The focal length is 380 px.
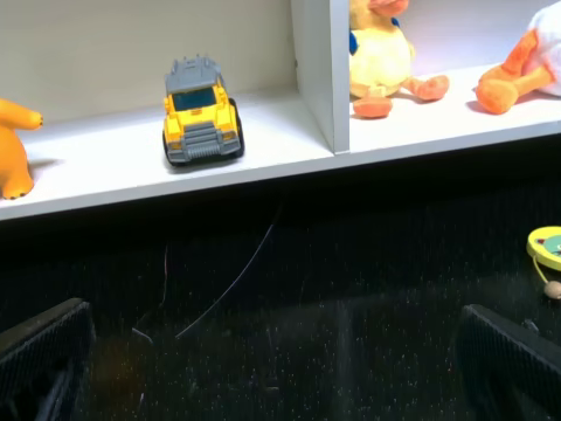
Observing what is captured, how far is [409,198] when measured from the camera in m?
0.42

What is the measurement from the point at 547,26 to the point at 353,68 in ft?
0.49

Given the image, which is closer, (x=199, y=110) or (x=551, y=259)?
(x=199, y=110)

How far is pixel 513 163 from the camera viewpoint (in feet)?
1.50

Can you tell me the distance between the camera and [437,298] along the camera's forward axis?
298 mm

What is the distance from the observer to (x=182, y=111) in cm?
28.2

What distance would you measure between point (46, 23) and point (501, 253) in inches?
19.72

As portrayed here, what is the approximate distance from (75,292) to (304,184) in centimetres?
27.3

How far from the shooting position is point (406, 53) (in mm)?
354

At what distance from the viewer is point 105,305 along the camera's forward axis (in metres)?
0.32

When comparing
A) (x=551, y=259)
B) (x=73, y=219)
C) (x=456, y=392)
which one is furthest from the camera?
(x=73, y=219)

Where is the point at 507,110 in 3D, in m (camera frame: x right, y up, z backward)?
(0.184, 0.082, -0.323)

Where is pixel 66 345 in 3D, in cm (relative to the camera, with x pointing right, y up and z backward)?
(-5.0, -3.2, -8.4)

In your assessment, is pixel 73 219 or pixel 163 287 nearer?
pixel 163 287

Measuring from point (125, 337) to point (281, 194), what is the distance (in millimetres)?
232

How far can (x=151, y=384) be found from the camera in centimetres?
25.2

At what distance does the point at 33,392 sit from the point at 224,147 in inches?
8.92

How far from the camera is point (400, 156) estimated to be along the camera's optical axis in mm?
304

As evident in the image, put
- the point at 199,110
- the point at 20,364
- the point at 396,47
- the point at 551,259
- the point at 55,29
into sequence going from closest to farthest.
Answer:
the point at 20,364
the point at 199,110
the point at 551,259
the point at 396,47
the point at 55,29

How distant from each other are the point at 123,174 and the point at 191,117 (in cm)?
8.0

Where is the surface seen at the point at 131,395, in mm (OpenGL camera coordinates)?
(-100, -125, -246)

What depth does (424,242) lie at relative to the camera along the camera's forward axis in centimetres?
35.5

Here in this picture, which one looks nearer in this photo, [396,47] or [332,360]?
[332,360]
